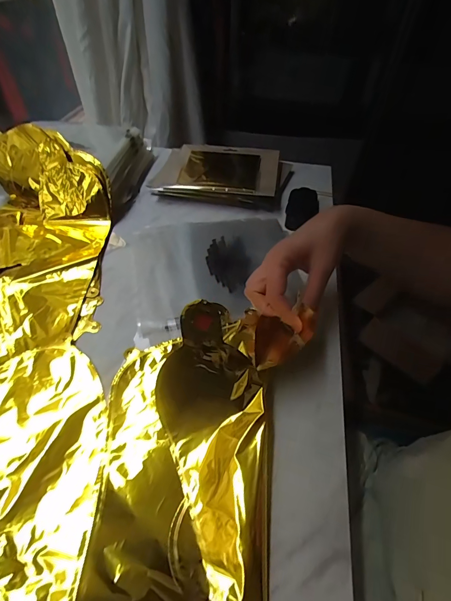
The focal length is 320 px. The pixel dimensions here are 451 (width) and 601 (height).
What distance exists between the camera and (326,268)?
0.341 metres

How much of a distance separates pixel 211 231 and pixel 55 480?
0.384 meters

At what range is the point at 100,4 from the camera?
2.257ft

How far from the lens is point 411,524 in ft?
0.880

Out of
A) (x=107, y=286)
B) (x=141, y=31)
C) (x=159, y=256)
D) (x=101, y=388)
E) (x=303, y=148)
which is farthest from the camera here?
(x=303, y=148)

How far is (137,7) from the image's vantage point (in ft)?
2.377

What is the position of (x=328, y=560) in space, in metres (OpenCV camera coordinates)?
(0.082, 0.208, 0.258)

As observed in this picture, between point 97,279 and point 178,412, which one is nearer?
point 178,412

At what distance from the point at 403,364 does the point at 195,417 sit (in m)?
0.722

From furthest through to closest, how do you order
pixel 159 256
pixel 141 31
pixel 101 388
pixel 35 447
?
pixel 141 31
pixel 159 256
pixel 101 388
pixel 35 447

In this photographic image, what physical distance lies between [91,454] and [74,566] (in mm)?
81

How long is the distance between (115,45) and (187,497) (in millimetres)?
908

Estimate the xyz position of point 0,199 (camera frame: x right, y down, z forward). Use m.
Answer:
(-0.384, -0.172, 0.552)

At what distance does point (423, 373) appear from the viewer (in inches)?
32.20

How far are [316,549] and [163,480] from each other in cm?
13.7

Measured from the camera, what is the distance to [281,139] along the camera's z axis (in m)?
0.980

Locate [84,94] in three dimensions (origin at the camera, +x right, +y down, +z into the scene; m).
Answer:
(-0.343, -0.502, 0.789)

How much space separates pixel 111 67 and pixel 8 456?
83.2cm

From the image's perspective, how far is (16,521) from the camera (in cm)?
26.5

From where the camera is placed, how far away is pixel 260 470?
0.282 metres

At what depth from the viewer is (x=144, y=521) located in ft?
0.881

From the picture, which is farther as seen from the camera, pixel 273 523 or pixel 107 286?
pixel 107 286

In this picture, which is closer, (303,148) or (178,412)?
(178,412)
